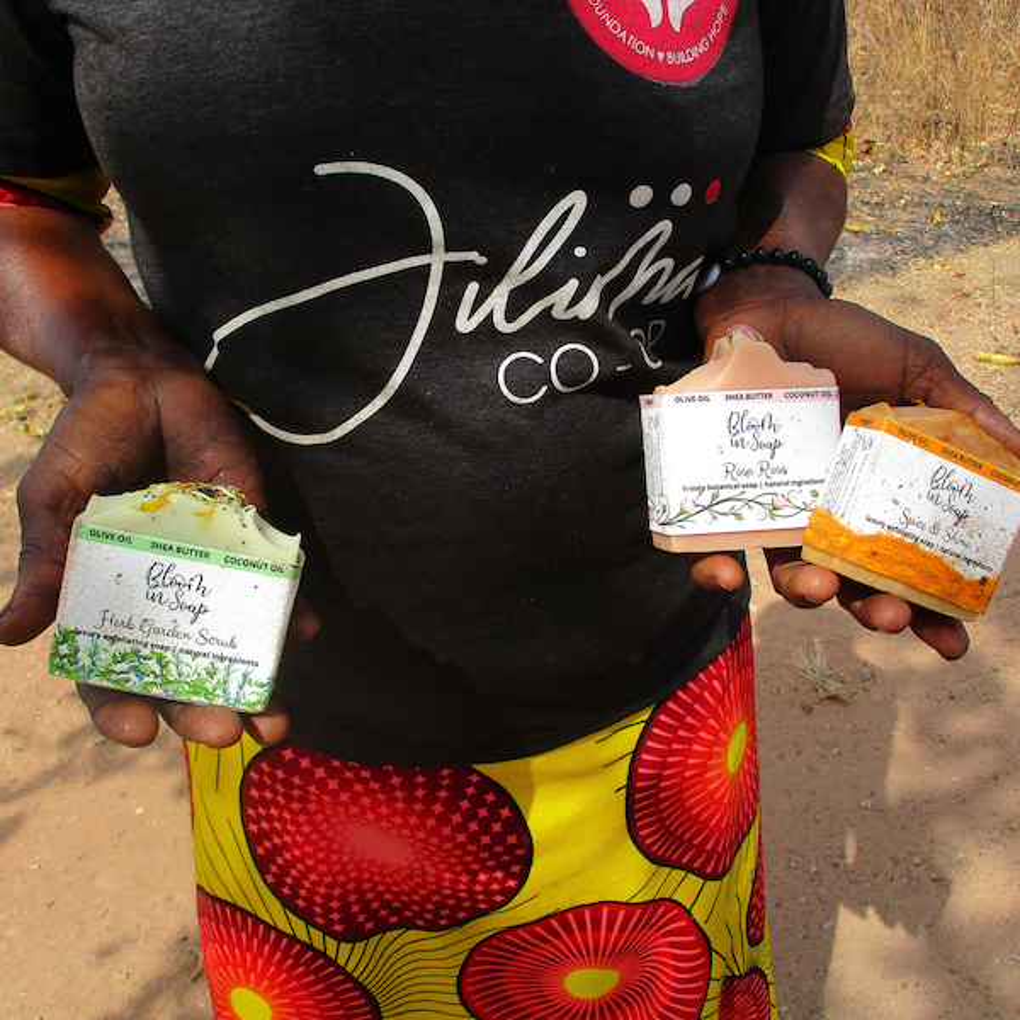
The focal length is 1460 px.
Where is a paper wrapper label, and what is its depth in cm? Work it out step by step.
Position in the image: (172, 619)
Endpoints: (60, 600), (284, 636)
Apparent size = sqrt((284 - 60)^2 + (636 - 600)^2) = 227 px
Physical size: about 9.3 cm
Depth = focal length * physical size / apparent size = 1460 * 9.3 / 227 = 59.8 cm
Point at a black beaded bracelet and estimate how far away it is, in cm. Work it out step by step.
Position in the image: (779, 260)
Endpoints: (723, 259), (827, 272)
Apparent size = sqrt((827 - 723)^2 + (272 - 259)^2) = 105 px
Physical size: about 4.9 cm
Depth = focal length * physical size / apparent size = 1460 * 4.9 / 105 = 68.1 cm
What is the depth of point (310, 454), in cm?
61.4
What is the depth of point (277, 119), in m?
0.567
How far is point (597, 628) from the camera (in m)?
0.652
